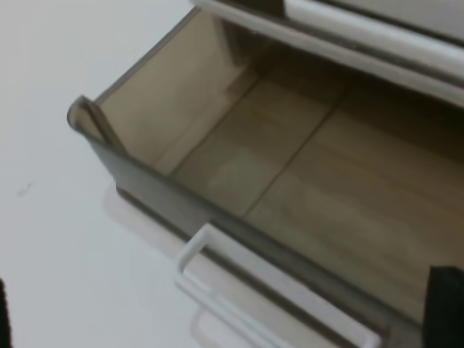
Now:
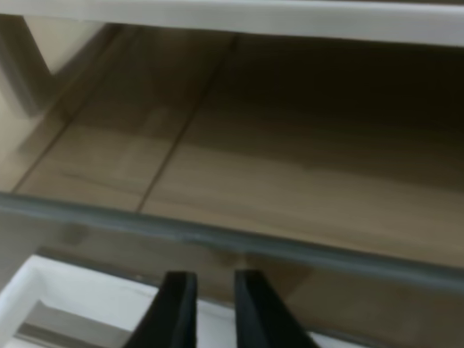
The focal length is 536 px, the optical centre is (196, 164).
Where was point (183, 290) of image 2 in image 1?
on the gripper
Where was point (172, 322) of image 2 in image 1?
on the gripper
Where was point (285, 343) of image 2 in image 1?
on the gripper
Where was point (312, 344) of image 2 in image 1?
on the gripper
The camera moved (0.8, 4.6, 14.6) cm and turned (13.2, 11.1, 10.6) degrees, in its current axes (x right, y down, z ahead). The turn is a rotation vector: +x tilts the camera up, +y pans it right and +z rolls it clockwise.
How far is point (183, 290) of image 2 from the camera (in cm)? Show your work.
In image 1: it moves with the camera, so can't triangulate
Depth ≈ 10.5 cm
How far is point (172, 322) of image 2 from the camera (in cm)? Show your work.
In image 1: it moves with the camera, so can't triangulate
Depth ≈ 9.3 cm
